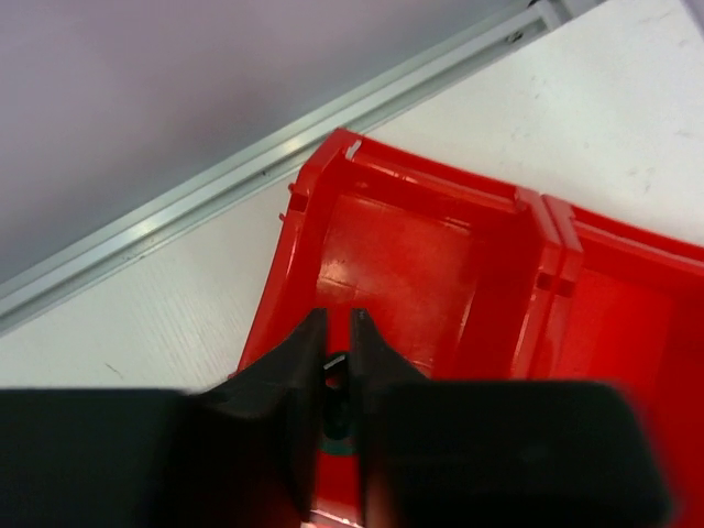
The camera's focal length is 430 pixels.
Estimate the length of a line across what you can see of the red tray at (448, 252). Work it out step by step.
True size ≈ 11.7 cm
Edges: (278, 246), (544, 323)
Size in pixels = √((544 - 278)² + (323 - 246)²) = 277 px
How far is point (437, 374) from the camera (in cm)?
24.6
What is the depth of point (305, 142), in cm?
27.2
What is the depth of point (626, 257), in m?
0.223
